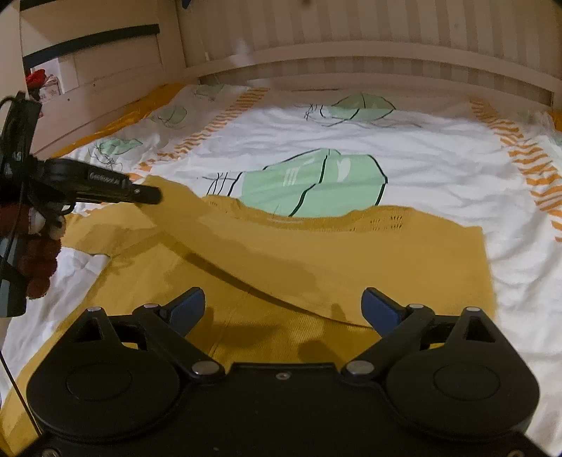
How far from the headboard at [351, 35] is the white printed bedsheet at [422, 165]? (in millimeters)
787 mm or so.
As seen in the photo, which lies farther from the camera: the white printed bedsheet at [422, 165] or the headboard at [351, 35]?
The headboard is the farther one.
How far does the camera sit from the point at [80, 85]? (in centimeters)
Looks like 65.9 cm.
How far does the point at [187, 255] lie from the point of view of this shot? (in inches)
Estimated at 10.9 in.
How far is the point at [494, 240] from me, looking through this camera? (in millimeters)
It's roughly 218 mm from the lens.
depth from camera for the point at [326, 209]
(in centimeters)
Estimated at 31.8 cm.
